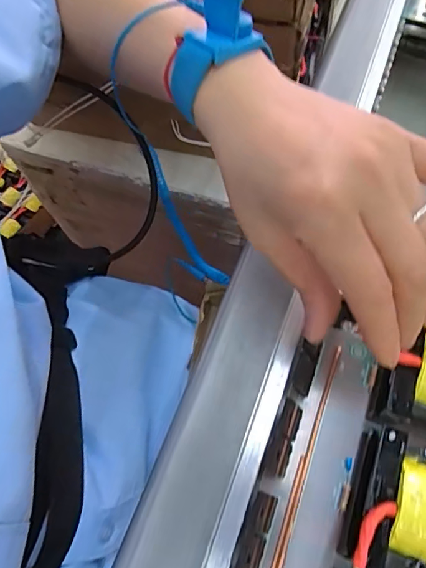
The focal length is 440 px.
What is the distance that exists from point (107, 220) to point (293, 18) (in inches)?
17.30

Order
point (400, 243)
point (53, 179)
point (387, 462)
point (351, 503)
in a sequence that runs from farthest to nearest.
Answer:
point (53, 179) > point (351, 503) > point (387, 462) > point (400, 243)

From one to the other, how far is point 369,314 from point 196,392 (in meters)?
0.104

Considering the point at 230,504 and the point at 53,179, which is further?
the point at 53,179

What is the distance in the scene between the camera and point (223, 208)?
0.573 metres

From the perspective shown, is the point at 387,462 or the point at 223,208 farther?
the point at 223,208

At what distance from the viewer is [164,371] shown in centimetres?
37.3

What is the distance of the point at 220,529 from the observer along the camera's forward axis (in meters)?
0.209

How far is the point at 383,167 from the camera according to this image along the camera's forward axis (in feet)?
0.513

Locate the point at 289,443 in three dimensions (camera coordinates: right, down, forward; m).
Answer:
(0.040, 0.080, 0.229)

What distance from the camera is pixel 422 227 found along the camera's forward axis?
166mm

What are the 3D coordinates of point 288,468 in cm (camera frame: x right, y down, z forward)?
(3.8, 9.0, 22.5)

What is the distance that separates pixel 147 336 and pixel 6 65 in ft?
0.749

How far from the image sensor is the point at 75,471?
31.3 cm

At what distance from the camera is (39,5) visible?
253mm

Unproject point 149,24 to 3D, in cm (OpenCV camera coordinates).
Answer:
(-3.4, -14.2, 23.3)

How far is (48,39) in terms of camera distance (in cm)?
26.3

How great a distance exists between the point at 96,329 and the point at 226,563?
0.208m

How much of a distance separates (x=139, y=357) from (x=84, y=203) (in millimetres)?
410

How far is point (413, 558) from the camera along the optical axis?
0.585ft

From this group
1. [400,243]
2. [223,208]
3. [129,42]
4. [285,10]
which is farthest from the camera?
[223,208]

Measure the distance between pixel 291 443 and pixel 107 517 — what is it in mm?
135
